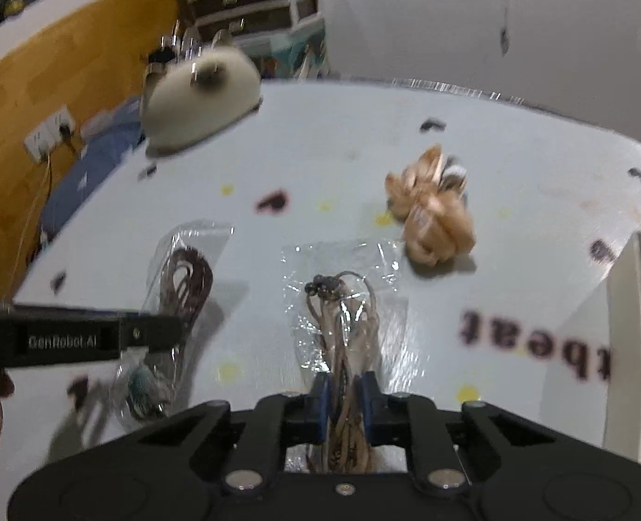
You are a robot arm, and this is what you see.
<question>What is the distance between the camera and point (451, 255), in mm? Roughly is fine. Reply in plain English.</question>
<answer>Along the camera's viewing axis, point (451, 255) is 224 mm out.</answer>
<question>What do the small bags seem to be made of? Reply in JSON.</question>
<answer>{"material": "clear plastic"}</answer>
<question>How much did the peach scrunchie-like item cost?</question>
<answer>The photo doesn't show its price, so I can't tell.</answer>
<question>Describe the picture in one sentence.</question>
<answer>A black gripper reaches over a white table toward a clear plastic bag of brown cords, with another bagged item, a peach fabric bundle and a cream rounded container also on the table.</answer>
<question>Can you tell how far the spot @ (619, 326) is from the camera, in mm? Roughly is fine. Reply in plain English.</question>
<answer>The camera sees the spot @ (619, 326) at a depth of 158 mm.</answer>
